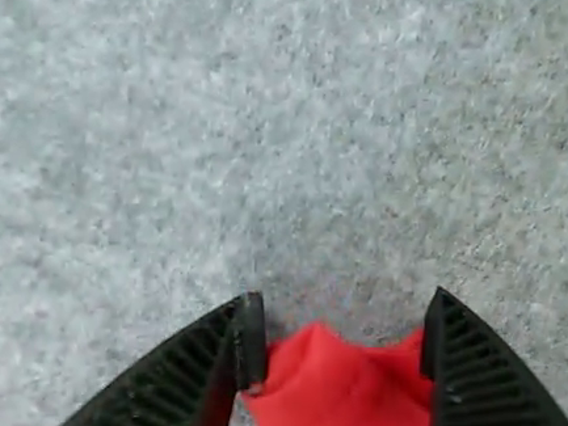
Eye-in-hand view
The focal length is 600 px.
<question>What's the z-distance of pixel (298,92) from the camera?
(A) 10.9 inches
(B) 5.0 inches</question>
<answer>(B) 5.0 inches</answer>
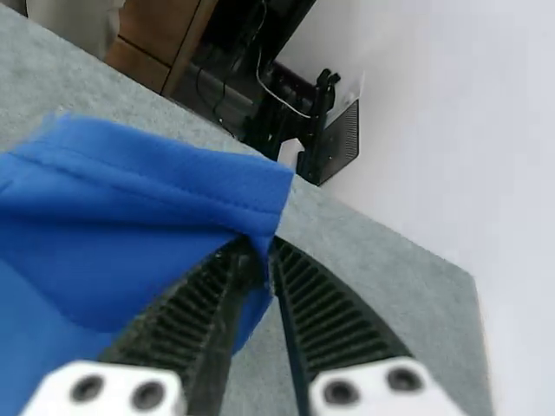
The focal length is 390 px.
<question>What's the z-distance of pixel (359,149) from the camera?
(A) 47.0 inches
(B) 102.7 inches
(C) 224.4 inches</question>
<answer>(A) 47.0 inches</answer>
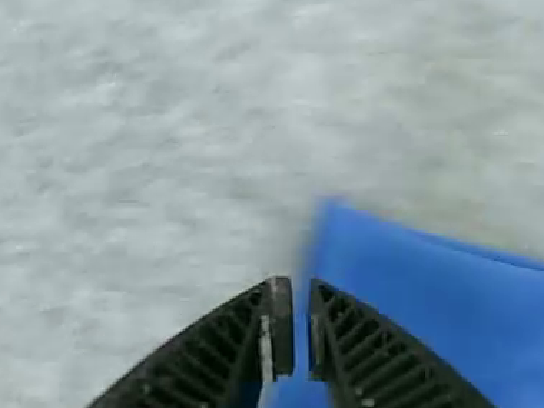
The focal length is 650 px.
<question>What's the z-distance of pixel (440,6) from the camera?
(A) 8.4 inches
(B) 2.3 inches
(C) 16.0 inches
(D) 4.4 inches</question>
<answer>(A) 8.4 inches</answer>
